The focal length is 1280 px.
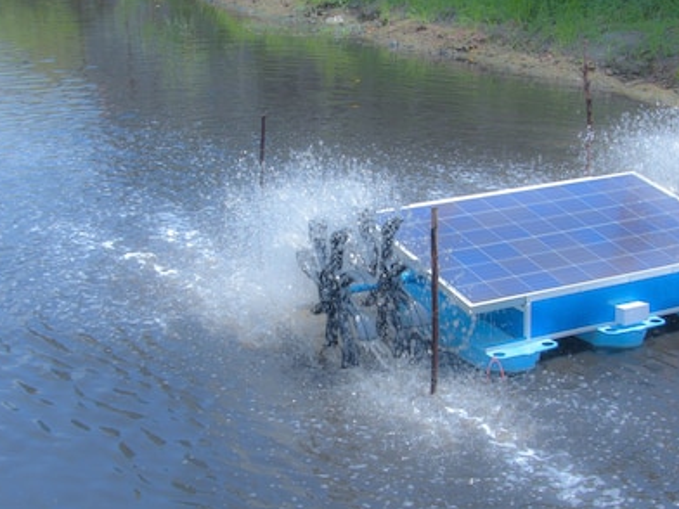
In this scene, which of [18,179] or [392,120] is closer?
[18,179]

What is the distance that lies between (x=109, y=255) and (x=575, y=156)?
8.05m

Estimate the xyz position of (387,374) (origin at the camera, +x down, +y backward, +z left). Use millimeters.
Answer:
(1201, -12747, -475)

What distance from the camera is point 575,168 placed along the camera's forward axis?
1949cm

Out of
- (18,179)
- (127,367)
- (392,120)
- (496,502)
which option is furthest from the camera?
(392,120)

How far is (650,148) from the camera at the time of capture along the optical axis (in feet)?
66.6

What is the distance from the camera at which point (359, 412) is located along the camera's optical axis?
11993 millimetres

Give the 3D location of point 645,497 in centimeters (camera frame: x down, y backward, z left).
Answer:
(203, -1063, -255)

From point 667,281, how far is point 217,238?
577 cm

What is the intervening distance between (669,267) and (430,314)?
2.60 m

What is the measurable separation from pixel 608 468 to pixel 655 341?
287cm

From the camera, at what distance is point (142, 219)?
17067mm

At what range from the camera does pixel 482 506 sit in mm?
10456

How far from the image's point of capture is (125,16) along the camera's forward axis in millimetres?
32746

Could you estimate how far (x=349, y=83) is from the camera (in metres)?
25.2

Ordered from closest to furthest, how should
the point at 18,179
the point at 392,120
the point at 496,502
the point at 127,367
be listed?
the point at 496,502
the point at 127,367
the point at 18,179
the point at 392,120

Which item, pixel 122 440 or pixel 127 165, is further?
pixel 127 165

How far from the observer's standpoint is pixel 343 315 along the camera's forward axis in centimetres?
1300

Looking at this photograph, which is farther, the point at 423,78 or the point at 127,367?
the point at 423,78

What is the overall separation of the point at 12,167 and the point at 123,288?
18.0ft

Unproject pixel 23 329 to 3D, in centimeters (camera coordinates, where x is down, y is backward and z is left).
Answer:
(81, -1377, 340)

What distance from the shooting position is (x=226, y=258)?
615 inches

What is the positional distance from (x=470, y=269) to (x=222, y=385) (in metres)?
2.82
